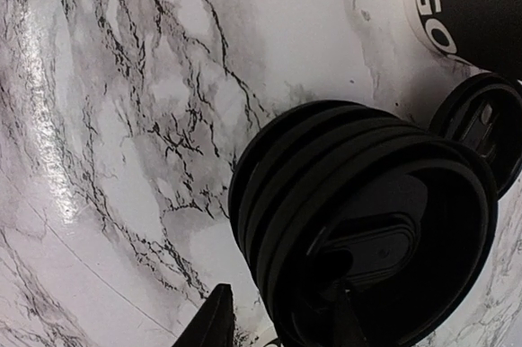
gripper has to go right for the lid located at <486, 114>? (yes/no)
yes

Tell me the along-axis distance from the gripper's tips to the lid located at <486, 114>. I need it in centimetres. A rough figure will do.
10

